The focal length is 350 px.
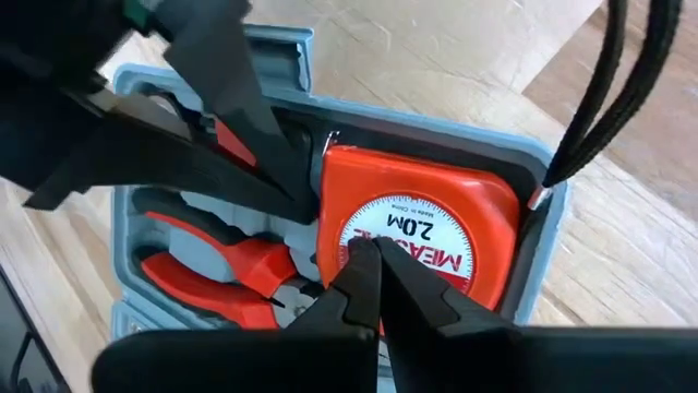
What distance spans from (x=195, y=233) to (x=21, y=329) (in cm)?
23.5

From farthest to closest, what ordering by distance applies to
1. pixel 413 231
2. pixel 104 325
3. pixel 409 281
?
pixel 104 325, pixel 413 231, pixel 409 281

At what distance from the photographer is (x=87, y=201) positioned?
0.634ft

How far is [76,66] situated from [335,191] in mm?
68

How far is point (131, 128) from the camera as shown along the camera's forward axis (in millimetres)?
83

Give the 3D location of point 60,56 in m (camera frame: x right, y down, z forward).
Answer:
(-0.059, -0.029, 0.071)

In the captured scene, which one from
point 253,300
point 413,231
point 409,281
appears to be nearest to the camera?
point 409,281

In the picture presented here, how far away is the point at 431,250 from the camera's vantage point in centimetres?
10.0

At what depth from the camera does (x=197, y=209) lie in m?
0.145

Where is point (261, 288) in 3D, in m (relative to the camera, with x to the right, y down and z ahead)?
(-0.033, 0.033, 0.128)

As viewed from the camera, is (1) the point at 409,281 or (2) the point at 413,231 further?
(2) the point at 413,231

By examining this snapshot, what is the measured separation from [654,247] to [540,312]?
3.3cm

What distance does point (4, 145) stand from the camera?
7.4cm

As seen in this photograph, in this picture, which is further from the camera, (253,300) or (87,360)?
(87,360)

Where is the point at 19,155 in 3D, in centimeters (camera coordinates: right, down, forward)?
(-7.2, -0.9, 7.6)

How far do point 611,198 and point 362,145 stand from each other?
6.9cm

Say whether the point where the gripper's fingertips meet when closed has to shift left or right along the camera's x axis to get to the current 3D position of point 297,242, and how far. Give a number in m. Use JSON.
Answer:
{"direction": "left", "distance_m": 0.030}

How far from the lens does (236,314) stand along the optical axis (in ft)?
0.445

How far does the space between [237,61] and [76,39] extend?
0.034 m

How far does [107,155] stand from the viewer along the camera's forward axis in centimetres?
8.4

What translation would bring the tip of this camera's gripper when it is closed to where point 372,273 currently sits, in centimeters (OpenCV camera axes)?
(-0.6, -0.1, -2.9)

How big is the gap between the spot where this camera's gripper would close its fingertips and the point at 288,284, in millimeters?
40

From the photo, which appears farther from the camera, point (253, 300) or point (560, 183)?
point (253, 300)

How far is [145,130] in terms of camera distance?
0.085 m

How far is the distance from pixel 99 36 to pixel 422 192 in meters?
0.081

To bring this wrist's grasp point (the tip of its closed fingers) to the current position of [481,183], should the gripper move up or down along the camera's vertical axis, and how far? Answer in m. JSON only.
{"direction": "up", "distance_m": 0.022}

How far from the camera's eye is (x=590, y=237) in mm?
94
